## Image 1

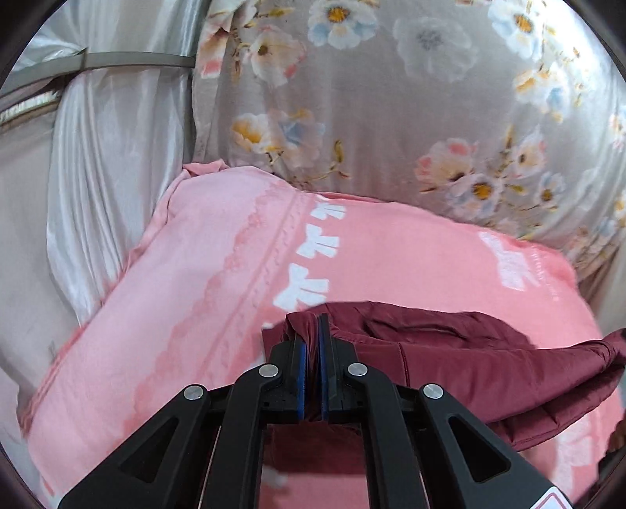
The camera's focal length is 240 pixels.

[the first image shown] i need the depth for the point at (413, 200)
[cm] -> 70.5 cm
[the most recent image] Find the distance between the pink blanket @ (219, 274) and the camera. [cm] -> 43.7 cm
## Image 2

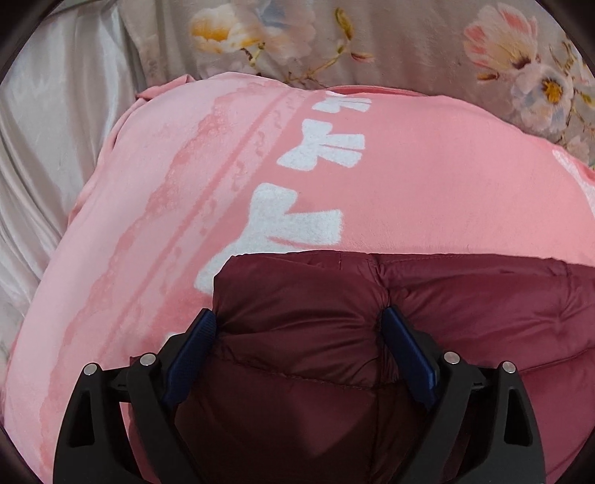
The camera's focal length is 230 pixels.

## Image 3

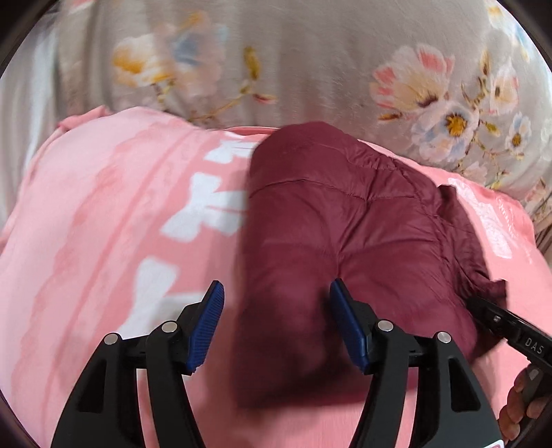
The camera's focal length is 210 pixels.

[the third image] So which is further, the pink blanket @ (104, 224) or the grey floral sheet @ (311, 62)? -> The grey floral sheet
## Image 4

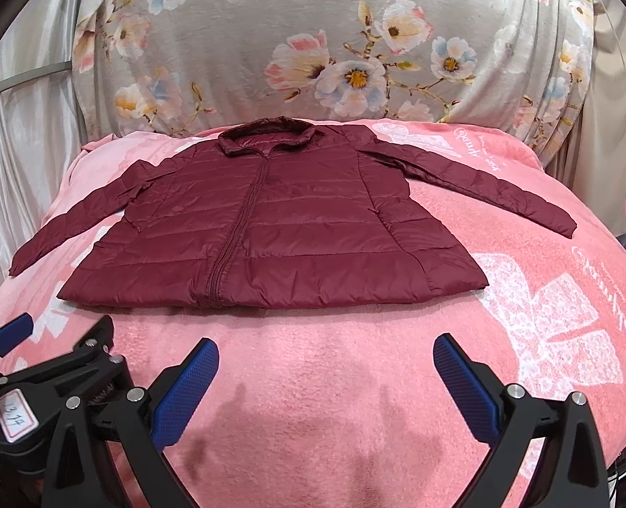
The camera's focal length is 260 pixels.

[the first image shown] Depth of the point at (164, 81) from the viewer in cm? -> 36.6 cm
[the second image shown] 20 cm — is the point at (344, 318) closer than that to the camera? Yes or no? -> Yes
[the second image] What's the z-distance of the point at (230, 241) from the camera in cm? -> 17.5 cm
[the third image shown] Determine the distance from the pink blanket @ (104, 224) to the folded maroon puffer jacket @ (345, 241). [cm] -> 26.1 cm
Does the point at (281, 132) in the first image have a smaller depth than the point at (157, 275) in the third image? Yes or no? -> No
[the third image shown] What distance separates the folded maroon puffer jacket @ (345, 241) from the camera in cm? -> 16.5 cm
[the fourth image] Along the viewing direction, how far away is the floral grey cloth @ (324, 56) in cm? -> 57.1 cm
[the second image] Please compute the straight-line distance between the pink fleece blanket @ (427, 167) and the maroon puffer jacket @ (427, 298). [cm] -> 18.3 cm
